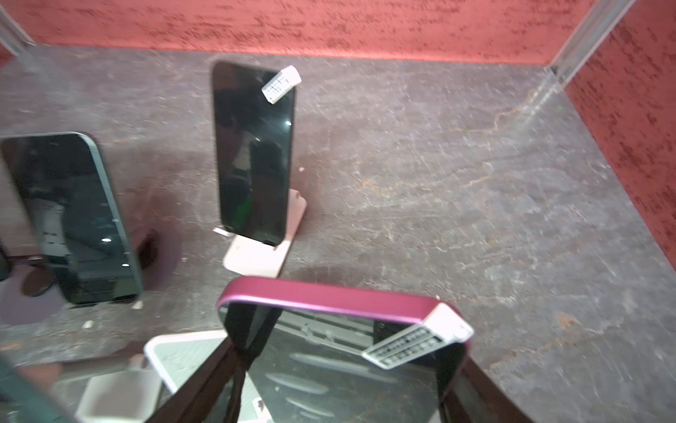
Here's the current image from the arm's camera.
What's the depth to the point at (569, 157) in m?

It's roughly 0.353 metres from the lens.

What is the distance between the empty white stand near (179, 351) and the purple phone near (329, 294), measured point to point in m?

Approximately 0.122 metres.

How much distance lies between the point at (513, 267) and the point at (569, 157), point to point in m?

Estimated: 0.212 metres.

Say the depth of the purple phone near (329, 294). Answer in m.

About 0.063 metres.

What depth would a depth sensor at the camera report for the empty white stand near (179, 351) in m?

Around 0.132 metres.

